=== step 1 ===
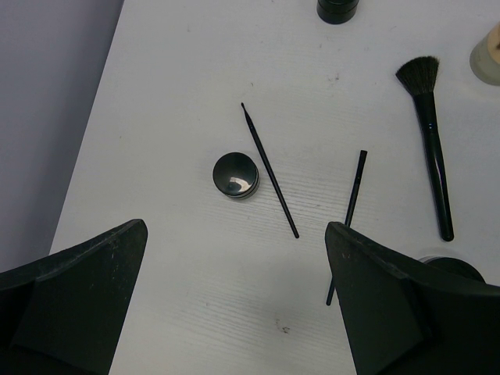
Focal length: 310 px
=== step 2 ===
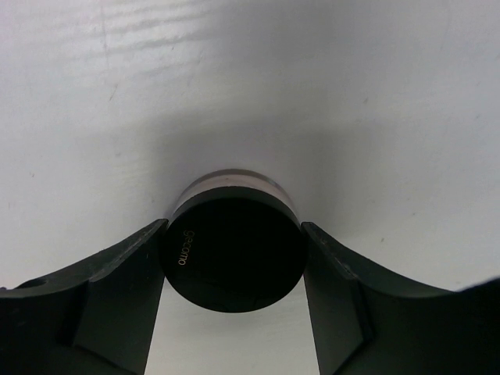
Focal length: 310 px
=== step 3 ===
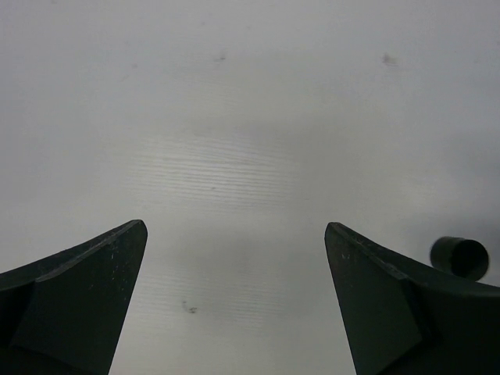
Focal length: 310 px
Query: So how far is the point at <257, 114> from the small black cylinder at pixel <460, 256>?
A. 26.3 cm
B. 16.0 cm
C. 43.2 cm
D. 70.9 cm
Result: A
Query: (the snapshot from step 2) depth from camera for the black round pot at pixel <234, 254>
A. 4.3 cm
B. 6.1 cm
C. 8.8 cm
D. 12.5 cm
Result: D
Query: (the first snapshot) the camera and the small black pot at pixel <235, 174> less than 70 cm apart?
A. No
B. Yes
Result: B
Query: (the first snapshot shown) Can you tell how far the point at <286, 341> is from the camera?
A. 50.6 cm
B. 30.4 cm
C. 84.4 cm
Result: B
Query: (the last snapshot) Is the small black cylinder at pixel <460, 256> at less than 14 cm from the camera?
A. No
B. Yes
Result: A
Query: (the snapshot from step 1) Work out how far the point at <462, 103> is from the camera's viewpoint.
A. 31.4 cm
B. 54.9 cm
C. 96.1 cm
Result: A
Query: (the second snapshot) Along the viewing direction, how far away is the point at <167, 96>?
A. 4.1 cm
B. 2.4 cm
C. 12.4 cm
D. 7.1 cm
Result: C
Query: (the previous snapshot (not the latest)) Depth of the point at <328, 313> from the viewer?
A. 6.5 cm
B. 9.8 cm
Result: B
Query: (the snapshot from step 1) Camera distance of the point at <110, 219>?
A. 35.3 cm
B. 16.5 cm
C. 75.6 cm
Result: A
